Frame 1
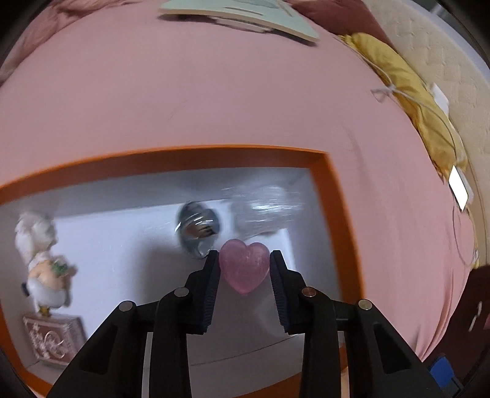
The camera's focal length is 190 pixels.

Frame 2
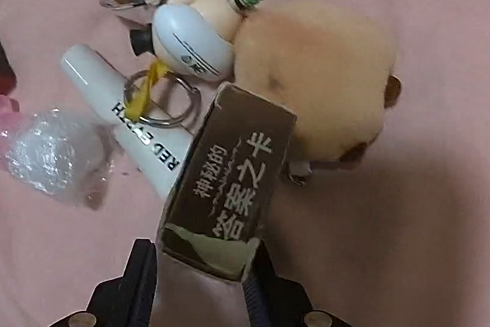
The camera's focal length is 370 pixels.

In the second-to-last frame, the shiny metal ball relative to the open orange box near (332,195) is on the left.
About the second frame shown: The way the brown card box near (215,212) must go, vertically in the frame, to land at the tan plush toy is up.
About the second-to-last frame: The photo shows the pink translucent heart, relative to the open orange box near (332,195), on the left.
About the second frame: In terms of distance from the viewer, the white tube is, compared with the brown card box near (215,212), farther.
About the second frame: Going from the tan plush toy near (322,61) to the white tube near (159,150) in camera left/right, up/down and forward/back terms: 5 cm to the left, 3 cm down and 3 cm forward.
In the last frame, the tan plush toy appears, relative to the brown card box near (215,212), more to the right.
